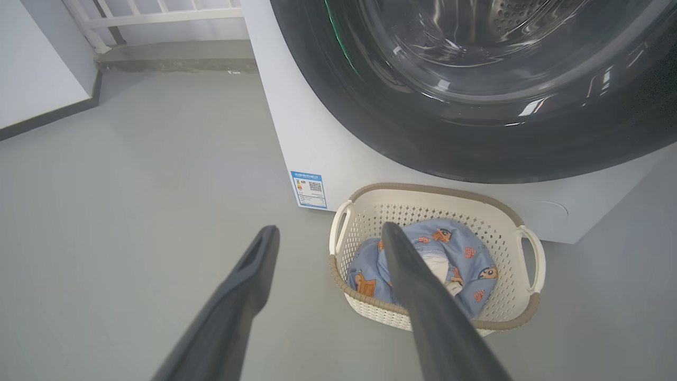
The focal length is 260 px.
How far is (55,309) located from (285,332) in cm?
47.7

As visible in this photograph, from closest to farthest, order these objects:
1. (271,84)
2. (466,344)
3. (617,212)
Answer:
(466,344) → (271,84) → (617,212)

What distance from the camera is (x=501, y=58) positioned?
31.6cm

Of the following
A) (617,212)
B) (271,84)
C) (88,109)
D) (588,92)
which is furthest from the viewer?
(88,109)

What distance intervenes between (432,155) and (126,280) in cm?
63.0

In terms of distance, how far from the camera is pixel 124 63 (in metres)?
1.191

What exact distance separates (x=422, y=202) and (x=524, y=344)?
266mm

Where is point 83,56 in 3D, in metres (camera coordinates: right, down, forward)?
(-1.098, -0.560, 1.083)

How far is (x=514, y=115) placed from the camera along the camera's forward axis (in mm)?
307

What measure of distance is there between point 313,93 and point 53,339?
64.4 cm

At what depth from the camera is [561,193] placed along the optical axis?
15.60 inches

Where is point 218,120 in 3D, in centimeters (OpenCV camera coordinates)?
(-40.6, -22.0, 90.6)

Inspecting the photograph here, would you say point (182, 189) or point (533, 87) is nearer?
point (533, 87)

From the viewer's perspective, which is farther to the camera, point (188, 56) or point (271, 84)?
point (188, 56)

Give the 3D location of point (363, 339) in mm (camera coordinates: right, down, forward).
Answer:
(44, 249, 419)

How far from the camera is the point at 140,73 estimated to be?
4.181ft

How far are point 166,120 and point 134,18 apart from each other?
1.922 feet

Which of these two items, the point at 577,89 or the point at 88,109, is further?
the point at 88,109

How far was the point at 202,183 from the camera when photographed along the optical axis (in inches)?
27.86

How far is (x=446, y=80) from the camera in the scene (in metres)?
0.338

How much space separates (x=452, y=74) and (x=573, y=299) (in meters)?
0.434

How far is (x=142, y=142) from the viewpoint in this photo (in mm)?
866

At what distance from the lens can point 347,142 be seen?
42.8 centimetres
